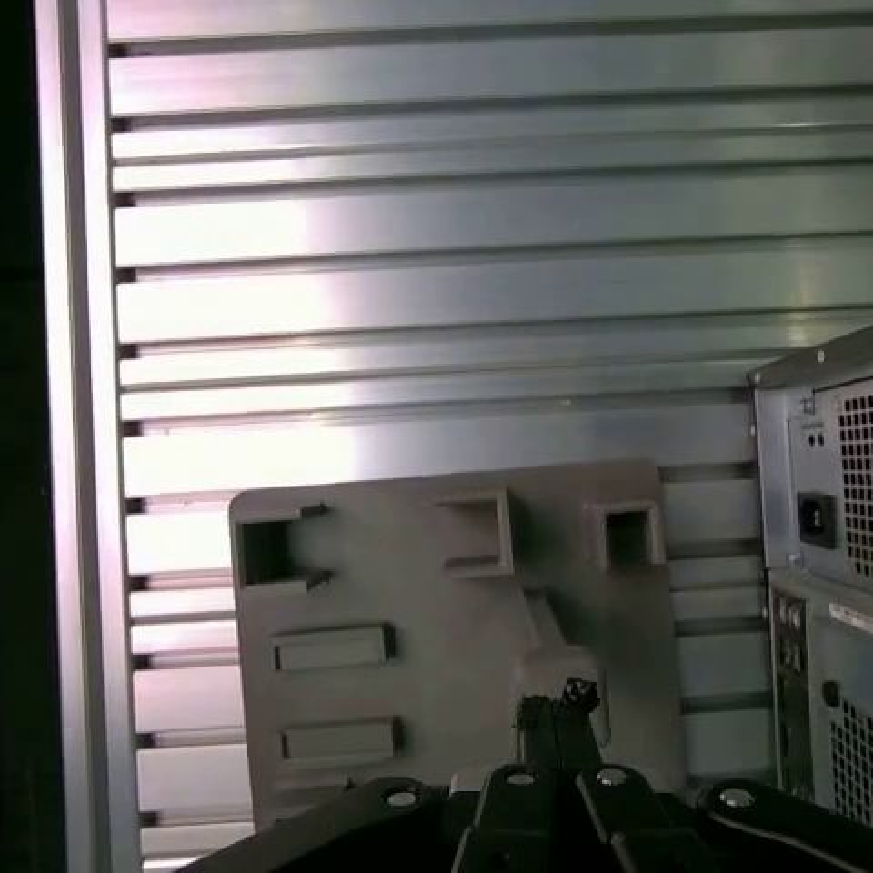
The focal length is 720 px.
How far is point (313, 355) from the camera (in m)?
0.371
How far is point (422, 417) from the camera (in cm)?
37.0
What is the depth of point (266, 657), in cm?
35.8
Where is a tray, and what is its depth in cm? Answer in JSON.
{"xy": [419, 602], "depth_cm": 36.0}
